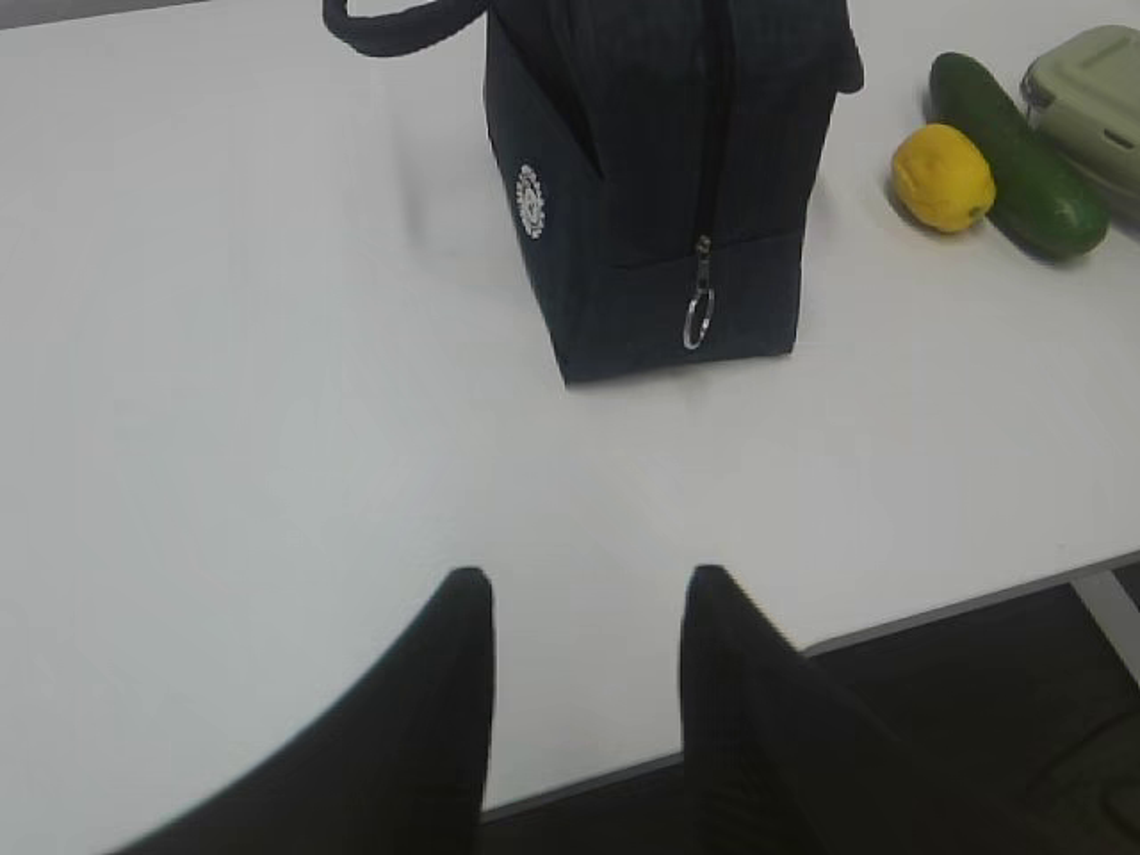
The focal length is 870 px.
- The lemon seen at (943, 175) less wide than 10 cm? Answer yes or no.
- Yes
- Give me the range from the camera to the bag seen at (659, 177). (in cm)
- 32.7 cm
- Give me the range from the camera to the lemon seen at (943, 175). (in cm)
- 47.2 cm
